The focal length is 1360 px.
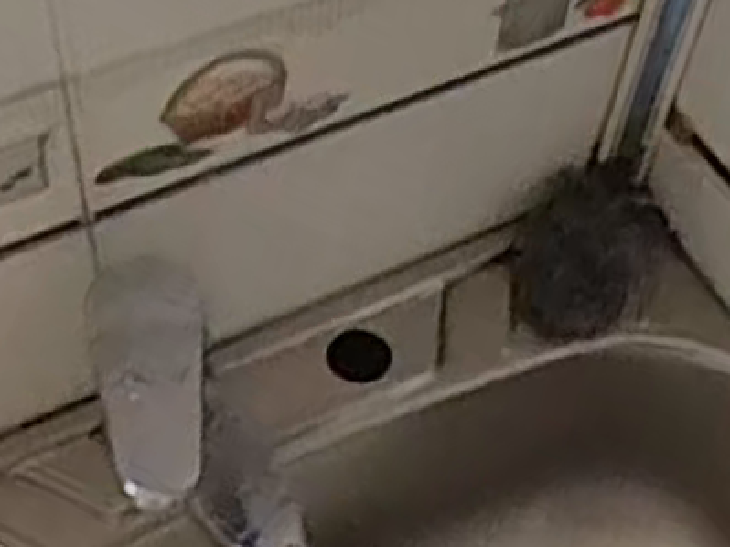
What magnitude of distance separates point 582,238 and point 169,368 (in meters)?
0.274

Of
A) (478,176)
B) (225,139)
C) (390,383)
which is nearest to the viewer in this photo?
(225,139)

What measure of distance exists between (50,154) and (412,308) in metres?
0.230

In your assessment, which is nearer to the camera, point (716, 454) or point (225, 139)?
point (225, 139)

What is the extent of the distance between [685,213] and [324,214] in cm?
18.6

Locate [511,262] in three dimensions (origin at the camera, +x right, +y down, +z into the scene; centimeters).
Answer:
(7.4, -0.6, 68.5)

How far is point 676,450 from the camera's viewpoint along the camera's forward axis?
737 millimetres

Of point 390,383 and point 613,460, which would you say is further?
point 613,460

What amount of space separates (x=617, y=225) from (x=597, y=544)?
188 mm

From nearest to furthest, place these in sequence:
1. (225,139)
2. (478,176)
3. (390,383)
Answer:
(225,139), (390,383), (478,176)

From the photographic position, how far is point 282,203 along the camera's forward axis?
0.707 metres

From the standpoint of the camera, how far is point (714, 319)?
0.686 metres

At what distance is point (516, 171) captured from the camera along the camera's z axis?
2.353 ft

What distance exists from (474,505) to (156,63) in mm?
367

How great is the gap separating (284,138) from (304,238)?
0.546 feet

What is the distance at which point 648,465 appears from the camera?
0.743 metres

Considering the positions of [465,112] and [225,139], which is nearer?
[225,139]

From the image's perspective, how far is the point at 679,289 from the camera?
695 millimetres

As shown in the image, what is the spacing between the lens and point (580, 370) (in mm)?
721

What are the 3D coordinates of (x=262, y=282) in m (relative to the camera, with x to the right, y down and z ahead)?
(-0.054, 0.005, 0.720)

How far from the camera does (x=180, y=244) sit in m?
0.697

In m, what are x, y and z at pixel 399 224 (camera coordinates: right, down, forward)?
(0.018, -0.026, 0.721)

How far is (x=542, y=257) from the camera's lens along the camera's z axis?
26.90 inches
